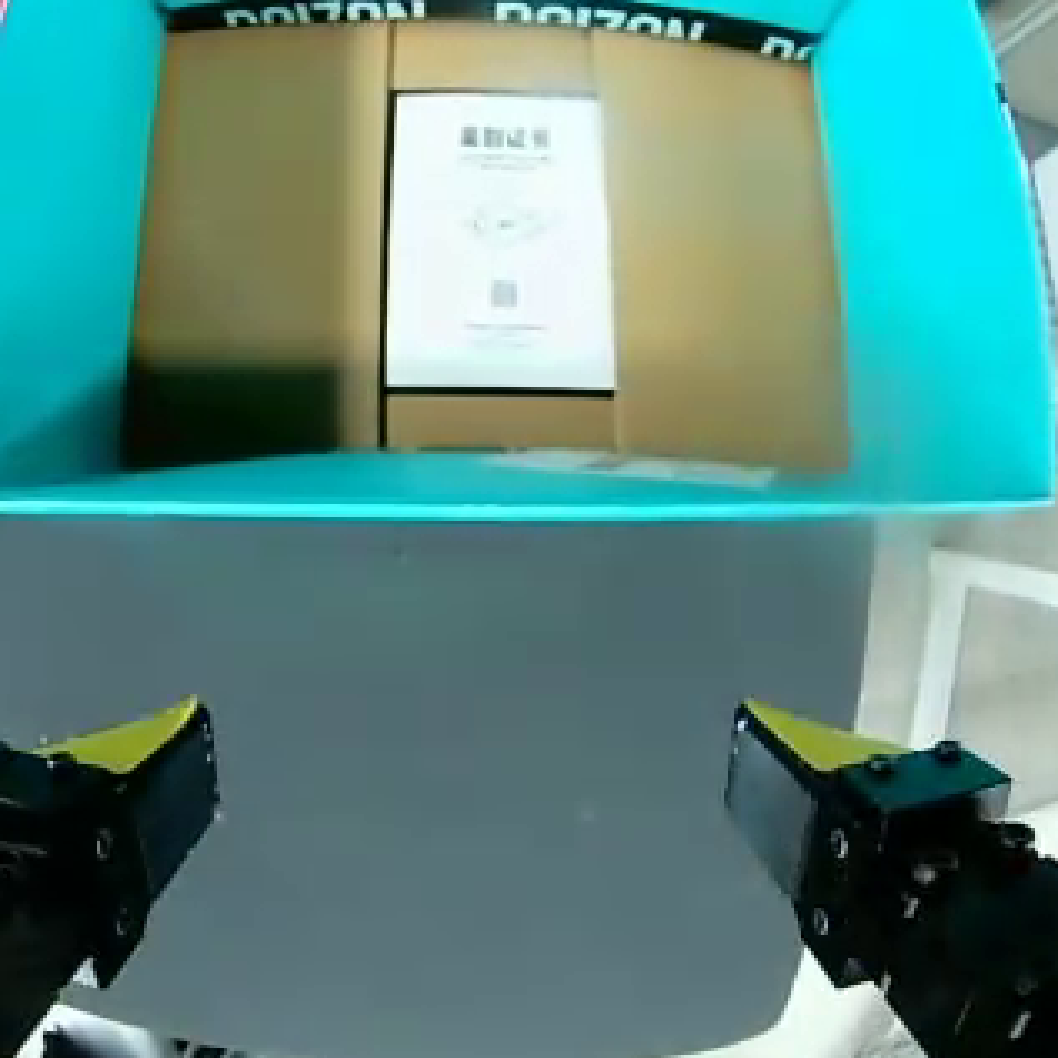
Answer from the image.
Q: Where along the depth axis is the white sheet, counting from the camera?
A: 34.8 centimeters
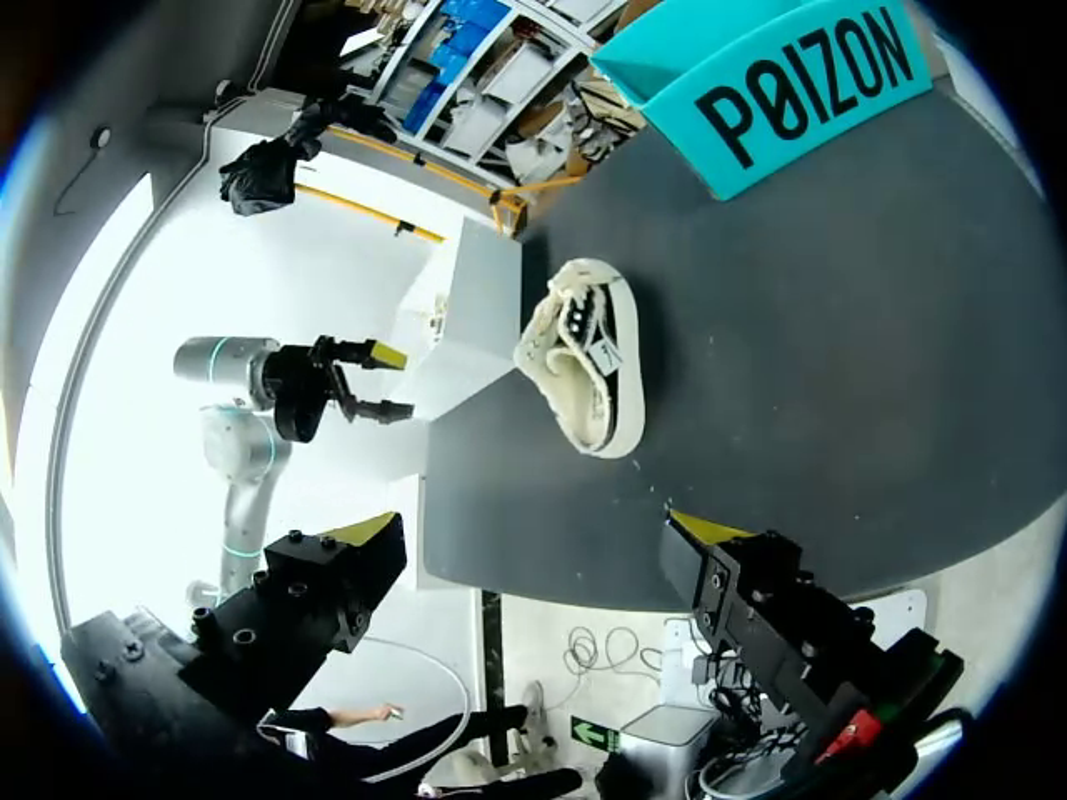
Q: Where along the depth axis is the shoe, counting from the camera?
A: 33.7 centimeters
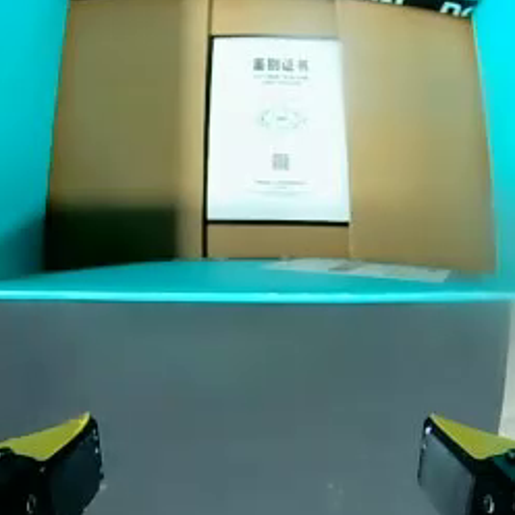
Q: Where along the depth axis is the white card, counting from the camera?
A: 34.8 centimeters
